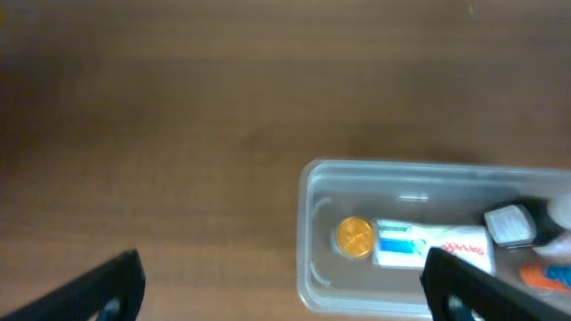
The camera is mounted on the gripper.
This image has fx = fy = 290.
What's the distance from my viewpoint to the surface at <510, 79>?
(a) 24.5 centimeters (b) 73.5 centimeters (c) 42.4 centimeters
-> c
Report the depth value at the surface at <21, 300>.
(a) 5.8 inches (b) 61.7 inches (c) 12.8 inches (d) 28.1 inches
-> c
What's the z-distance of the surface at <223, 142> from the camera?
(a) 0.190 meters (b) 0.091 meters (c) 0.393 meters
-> c
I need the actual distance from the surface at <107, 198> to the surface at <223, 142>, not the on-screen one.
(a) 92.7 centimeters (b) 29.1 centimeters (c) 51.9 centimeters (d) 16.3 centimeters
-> d
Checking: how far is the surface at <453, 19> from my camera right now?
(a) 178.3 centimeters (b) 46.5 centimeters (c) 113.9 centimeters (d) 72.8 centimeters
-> b
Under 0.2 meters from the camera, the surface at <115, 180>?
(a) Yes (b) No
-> b
